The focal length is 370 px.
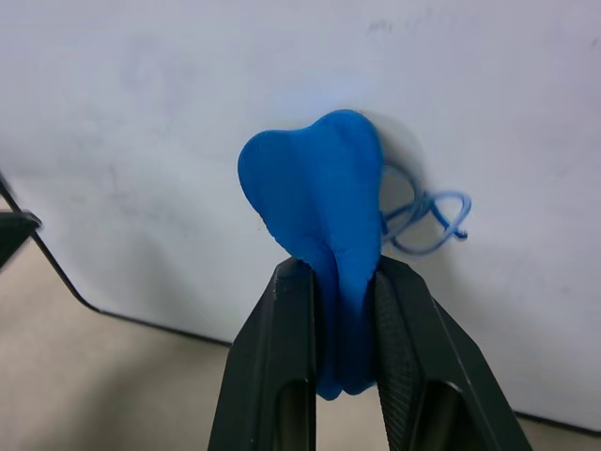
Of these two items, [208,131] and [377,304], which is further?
[208,131]

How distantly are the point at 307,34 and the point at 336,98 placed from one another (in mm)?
17

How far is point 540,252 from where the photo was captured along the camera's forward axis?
0.10 m

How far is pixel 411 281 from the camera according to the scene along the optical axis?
75 millimetres

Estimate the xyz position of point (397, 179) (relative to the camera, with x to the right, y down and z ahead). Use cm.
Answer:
(2.8, -1.2, 10.1)

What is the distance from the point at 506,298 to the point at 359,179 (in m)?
0.06

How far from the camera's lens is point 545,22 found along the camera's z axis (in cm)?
7.2

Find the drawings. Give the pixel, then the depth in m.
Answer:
(427, 216), 0.103 m

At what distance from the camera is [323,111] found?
0.10 meters

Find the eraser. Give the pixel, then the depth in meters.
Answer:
(315, 188), 0.090 meters

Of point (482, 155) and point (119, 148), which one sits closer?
point (482, 155)

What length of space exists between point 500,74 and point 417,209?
0.125 feet

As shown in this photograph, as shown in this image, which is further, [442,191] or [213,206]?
[213,206]

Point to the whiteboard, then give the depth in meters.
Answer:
(142,94), 0.110 meters

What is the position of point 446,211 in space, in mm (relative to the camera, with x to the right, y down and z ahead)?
(41, -4, 101)

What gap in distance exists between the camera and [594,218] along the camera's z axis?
3.52 inches

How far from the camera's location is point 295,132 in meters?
0.09

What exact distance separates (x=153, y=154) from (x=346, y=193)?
0.233 feet

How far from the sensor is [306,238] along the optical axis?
9.0 cm

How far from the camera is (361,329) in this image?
8.2cm
